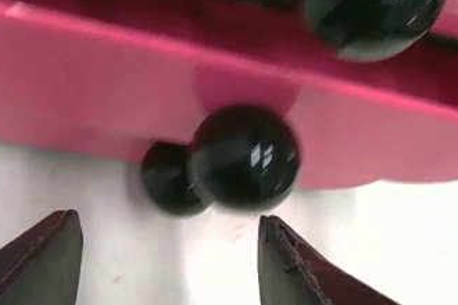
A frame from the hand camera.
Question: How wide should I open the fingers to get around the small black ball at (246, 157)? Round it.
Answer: 3 cm.

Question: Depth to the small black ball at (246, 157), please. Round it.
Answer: 16 cm.

